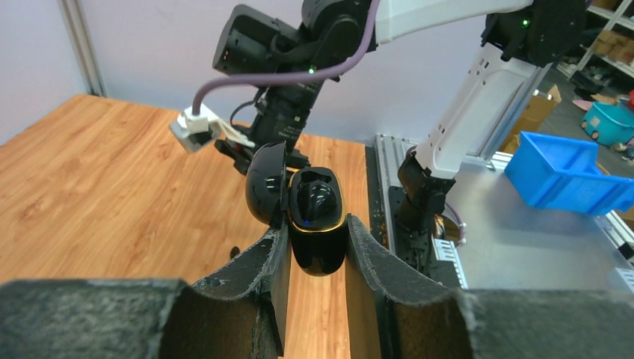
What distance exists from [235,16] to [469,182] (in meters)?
0.649

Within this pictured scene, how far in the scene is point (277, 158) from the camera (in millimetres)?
127

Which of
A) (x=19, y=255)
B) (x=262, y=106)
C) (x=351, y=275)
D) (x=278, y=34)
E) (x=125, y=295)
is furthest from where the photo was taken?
(x=19, y=255)

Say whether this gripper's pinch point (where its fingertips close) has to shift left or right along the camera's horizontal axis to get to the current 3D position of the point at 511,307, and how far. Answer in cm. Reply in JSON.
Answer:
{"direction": "right", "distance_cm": 2.1}

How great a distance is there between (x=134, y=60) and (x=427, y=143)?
2.315ft

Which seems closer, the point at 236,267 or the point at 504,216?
the point at 236,267

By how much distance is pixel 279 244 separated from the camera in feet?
0.346

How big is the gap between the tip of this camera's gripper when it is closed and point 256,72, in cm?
24.4

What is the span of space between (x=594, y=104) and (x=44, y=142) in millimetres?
4190

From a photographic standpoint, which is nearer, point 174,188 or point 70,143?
point 174,188

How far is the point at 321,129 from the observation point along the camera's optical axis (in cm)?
86.0

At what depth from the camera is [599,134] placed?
3064 mm

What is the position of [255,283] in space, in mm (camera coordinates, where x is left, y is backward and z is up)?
(15, -74, -23)

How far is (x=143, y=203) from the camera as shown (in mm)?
556

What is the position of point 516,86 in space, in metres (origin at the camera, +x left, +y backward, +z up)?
(-0.254, -0.421, 0.126)

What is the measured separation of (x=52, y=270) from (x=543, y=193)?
90.3 centimetres

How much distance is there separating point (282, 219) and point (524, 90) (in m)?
0.814

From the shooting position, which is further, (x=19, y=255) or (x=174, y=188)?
(x=174, y=188)

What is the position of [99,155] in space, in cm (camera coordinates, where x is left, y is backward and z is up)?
(43.5, -62.4, 5.3)

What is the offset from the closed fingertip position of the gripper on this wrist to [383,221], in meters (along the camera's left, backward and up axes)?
(-0.120, -0.480, -0.058)

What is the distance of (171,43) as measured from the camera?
738 millimetres

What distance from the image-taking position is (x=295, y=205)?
122 mm

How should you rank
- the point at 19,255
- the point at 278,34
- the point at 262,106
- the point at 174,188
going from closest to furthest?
1. the point at 278,34
2. the point at 262,106
3. the point at 19,255
4. the point at 174,188

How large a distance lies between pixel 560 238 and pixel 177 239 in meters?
0.748

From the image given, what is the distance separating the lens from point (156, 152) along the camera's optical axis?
2.160ft

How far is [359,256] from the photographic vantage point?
3.80 inches

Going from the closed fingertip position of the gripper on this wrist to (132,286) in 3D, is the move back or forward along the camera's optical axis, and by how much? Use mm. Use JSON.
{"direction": "back", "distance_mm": 115}
